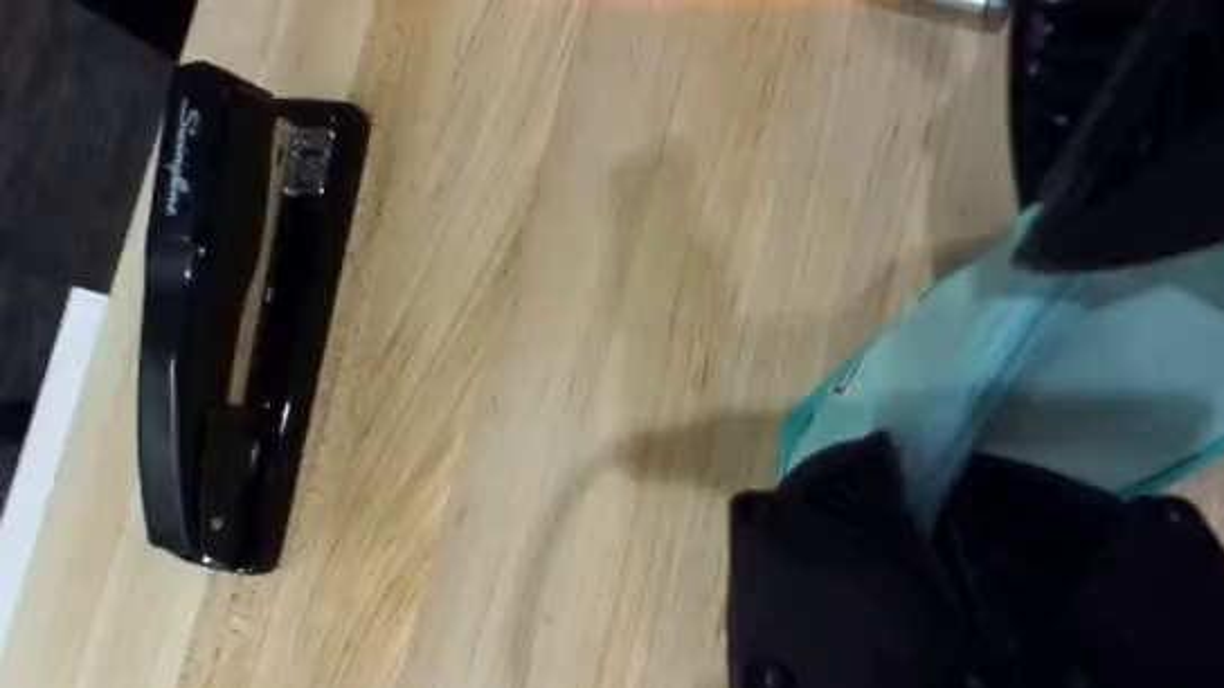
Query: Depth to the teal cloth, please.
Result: About 7.2 in.
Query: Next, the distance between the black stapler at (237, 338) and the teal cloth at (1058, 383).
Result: Around 10.7 in.
